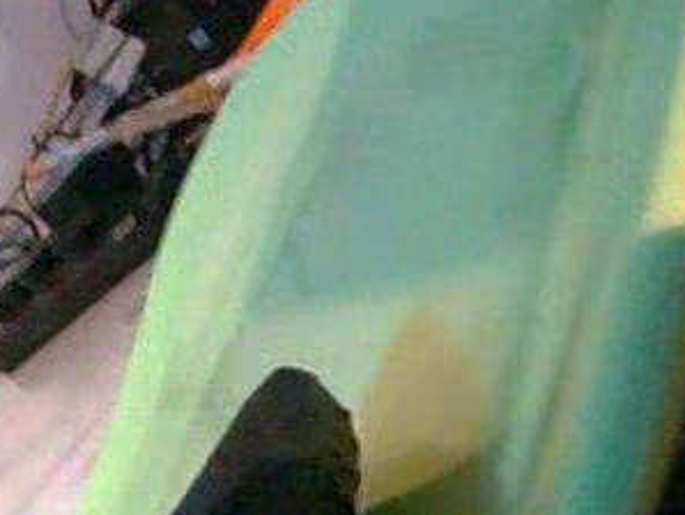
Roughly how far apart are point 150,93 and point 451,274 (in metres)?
0.69

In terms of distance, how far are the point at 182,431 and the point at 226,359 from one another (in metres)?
0.02

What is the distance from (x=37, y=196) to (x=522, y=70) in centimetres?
55.2

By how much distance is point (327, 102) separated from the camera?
0.20 meters

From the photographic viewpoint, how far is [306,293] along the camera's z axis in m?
0.17

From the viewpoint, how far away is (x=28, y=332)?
0.69 meters

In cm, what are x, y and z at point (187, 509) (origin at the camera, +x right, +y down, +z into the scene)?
(-1.2, 2.0, 7.3)

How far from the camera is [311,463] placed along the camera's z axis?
77 millimetres

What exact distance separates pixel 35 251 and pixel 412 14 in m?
0.57

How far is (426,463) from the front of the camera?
0.10 metres

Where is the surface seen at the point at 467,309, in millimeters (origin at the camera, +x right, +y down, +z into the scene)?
(15, 6, 110)

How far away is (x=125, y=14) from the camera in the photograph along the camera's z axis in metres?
0.76

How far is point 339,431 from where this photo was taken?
85 millimetres

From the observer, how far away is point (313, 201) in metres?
0.19

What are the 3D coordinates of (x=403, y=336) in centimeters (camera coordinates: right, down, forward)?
(0.8, 1.1, 12.3)

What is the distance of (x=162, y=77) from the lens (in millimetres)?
761
